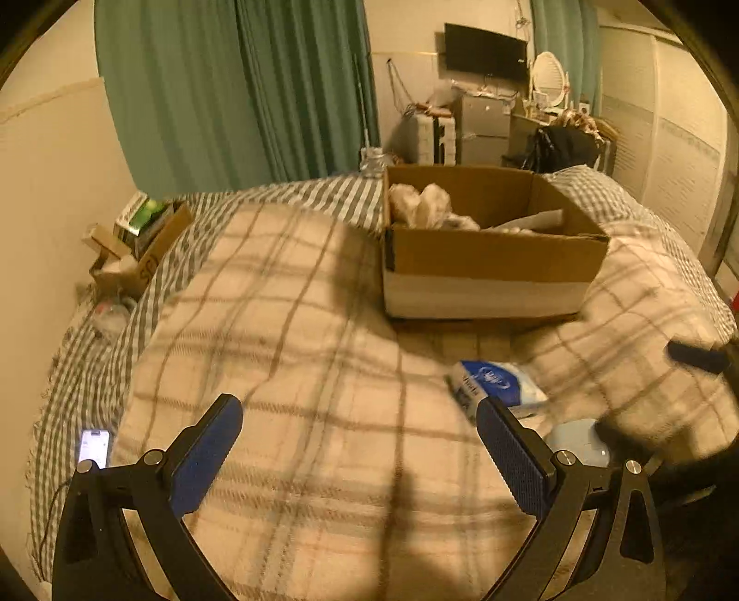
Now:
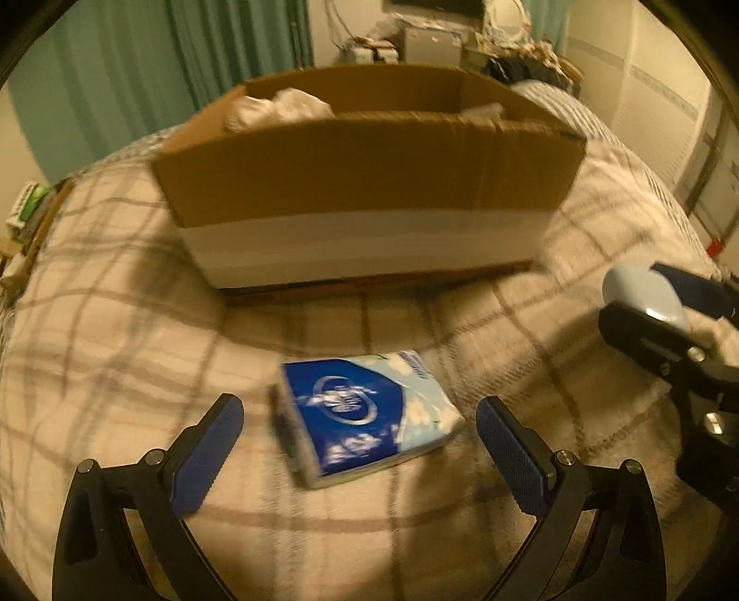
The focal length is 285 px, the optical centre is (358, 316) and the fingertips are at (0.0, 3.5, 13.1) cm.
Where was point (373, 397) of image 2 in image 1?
[507, 378]
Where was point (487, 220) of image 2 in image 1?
[552, 288]
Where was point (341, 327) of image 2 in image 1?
[464, 351]
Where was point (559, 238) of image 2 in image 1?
[594, 298]
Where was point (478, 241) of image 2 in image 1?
[546, 300]
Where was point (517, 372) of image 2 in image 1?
[571, 373]
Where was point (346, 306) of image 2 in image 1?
[467, 337]
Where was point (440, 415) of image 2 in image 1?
[535, 391]
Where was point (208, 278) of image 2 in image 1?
[388, 309]
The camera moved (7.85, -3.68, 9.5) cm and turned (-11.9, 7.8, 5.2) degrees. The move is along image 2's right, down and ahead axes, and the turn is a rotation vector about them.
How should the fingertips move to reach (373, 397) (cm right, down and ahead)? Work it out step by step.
Match in image 1: (507, 378)
Lens distortion: large, but it has little effect on this depth
Without the rotation = (507, 378) rotated by (11.9, -7.8, -5.2) degrees = (460, 305)
Parallax in y = 305 - 397 = -92 px
Pixels from centre = 305 - 316 = -11 px
Depth = (focal length * move down - pixels from centre * move ahead) / parallax = (285 * (-3.68) - (-11) * 9.5) / (-92) = (-1048.8 - (-104.5)) / (-92) = -944.3 / (-92) = 10.3 cm
Right of the camera = (x - centre x) * depth / focal length = (373 - 358) * 10.3 / 285 = 0.5 cm
Down from the camera = (y - centre y) * depth / focal length = (397 - 316) * 10.3 / 285 = 2.9 cm
Offset = (right, down, depth) - fingertips = (0.5, 2.9, 10.3) - (0.0, 3.5, 13.1) = (0.5, -0.6, -2.8) cm
Between the fingers? maybe
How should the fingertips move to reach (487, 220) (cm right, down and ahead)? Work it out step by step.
Match in image 1: (552, 288)
Lens distortion: too large to triangulate
Depth by eye ~ 12.8 cm
Right of the camera ~ 6.5 cm
Down from the camera ~ -4.8 cm
Offset = (right, down, depth) - fingertips = (6.5, -4.8, 12.8) - (0.0, 3.5, 13.1) = (6.5, -8.3, -0.3) cm
Between the fingers? no
